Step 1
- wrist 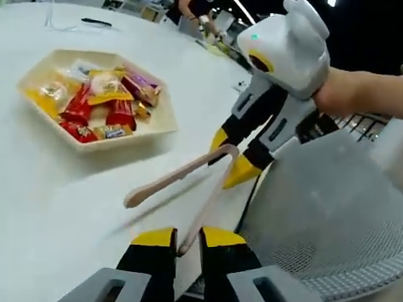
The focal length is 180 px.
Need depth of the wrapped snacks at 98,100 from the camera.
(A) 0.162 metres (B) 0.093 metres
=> (A)
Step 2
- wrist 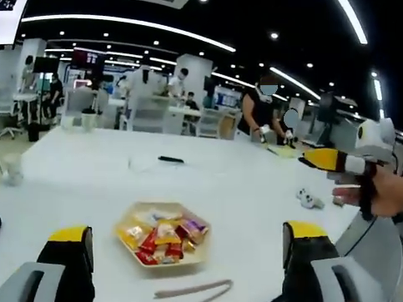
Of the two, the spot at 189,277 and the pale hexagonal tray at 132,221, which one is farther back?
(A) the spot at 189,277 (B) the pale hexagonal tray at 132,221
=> (B)
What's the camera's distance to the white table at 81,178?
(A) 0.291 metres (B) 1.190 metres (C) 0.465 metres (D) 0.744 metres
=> (C)
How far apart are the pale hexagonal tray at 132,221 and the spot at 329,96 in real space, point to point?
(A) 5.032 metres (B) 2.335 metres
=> (B)
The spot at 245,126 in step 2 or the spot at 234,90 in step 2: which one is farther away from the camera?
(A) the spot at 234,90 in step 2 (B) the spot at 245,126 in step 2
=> (A)
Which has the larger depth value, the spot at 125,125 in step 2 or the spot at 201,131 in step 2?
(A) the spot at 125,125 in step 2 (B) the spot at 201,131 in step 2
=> (B)
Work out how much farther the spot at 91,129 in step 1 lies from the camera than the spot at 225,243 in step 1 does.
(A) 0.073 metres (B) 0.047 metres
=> (A)
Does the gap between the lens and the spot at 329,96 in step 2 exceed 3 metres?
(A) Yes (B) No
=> (B)
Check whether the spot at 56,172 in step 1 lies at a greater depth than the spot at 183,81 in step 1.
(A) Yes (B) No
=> (B)
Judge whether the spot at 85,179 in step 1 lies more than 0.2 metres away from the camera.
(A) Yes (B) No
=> (B)
